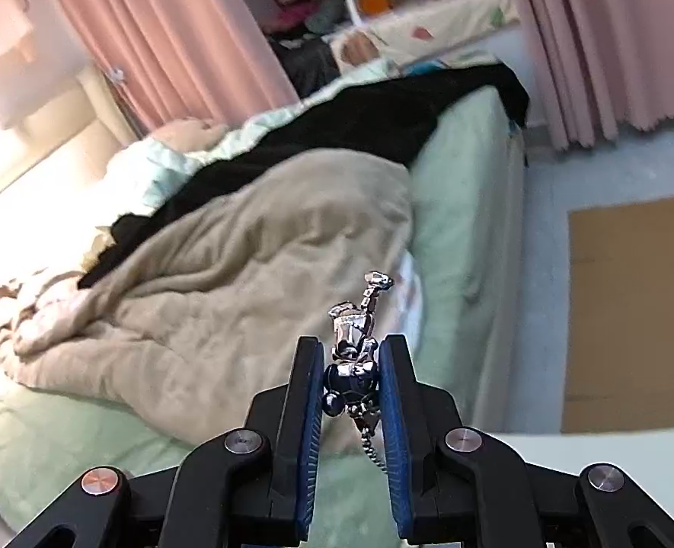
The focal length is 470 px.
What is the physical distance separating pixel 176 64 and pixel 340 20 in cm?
82.5

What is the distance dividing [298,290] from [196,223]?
323 millimetres

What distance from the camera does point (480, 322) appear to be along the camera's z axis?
2.500ft

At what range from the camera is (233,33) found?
173.3 cm

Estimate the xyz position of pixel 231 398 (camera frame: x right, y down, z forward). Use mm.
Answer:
(-144, 171, 615)

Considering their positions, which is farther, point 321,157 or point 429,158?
point 429,158

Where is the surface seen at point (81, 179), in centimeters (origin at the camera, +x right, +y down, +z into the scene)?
(-130.8, -45.6, 211.1)

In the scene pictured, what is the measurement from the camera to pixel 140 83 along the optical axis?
6.900 feet

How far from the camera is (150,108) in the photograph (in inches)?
86.35

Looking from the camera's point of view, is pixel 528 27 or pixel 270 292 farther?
pixel 528 27

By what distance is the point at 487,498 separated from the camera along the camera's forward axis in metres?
0.068

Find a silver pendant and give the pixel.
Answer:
(352, 344)

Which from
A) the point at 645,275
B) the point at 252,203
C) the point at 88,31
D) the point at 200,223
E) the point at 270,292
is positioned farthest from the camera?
the point at 88,31

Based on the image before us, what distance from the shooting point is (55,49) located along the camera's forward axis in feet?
6.531

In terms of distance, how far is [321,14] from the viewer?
212.6 cm

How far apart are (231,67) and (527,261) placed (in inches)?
57.72

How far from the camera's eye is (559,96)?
142.9cm

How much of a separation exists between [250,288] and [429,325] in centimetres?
30.6
